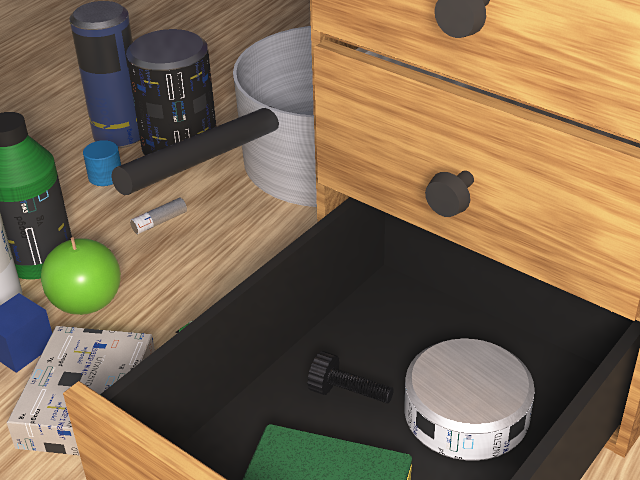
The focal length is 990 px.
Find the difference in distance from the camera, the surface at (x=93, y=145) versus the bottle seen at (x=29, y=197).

My estimate is 6 in.

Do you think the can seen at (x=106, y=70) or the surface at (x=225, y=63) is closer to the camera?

The closer one is the can seen at (x=106, y=70).

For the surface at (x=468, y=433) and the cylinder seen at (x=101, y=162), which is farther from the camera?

The cylinder seen at (x=101, y=162), it's more distant.

